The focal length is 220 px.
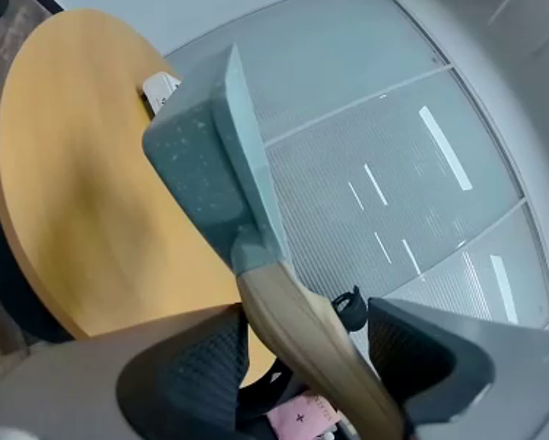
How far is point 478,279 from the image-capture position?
1019 millimetres

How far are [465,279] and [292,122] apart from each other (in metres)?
1.473

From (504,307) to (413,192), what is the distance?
1.085 metres

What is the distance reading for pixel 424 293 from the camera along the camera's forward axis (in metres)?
1.089

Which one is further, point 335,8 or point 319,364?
point 335,8

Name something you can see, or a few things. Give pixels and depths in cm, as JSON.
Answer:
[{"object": "wooden handle", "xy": [304, 338], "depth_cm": 7.6}]

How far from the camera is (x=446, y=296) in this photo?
1.060 metres

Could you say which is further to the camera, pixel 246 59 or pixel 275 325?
pixel 246 59

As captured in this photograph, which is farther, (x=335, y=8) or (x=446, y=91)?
(x=335, y=8)

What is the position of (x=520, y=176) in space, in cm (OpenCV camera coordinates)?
(173.8, -28.0, 96.0)

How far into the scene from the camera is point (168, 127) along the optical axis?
69 mm

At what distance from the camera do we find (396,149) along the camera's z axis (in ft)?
3.757

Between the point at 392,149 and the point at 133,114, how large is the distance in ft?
4.151

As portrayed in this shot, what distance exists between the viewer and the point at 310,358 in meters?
0.073

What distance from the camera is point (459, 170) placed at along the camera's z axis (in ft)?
3.501

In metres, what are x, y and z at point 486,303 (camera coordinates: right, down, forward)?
(1.343, 0.594, 0.997)

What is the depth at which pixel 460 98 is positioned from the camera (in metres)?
1.068

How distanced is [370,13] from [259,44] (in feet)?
3.088
